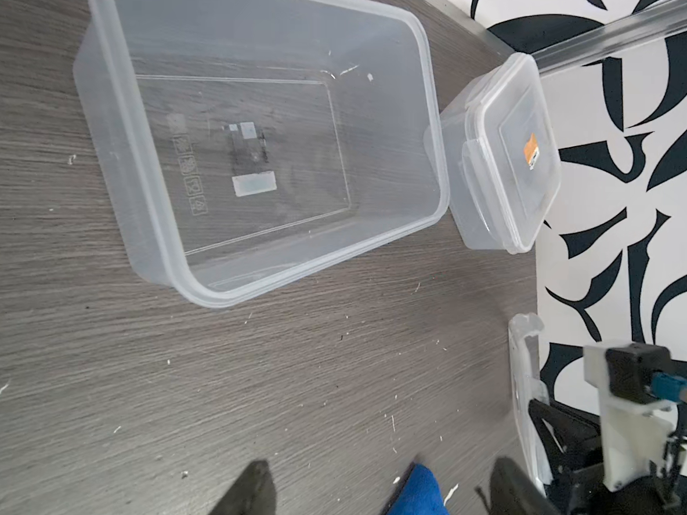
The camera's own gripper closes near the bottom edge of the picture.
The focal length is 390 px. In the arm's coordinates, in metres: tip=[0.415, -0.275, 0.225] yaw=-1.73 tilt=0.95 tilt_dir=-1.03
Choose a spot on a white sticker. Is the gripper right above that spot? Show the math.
White sticker: pixel (250, 184)
Going straight down, the gripper lands at: (128, 372)
Offset right in the picture ≈ 0.075 m
Offset up in the picture ≈ 0.122 m
Picture right, in the arm's axes = (cos(yaw), sin(yaw)) = (cos(-1.73), sin(-1.73)) = (-0.159, -0.987)
Picture up, in the arm's axes = (-sin(yaw), cos(yaw)) = (0.987, -0.159)
Move = offset right × picture right + offset up × picture up = 0.075 × (-0.159, -0.987) + 0.122 × (0.987, -0.159) = (0.108, -0.093) m
New position = tip + move = (0.415, -0.275) + (0.108, -0.093) = (0.523, -0.368) m
Distance to move = √(0.108² + (-0.093)²) = 0.143 m
Lined up (within 0.02 m)? 0.143 ≥ 0.02, so no
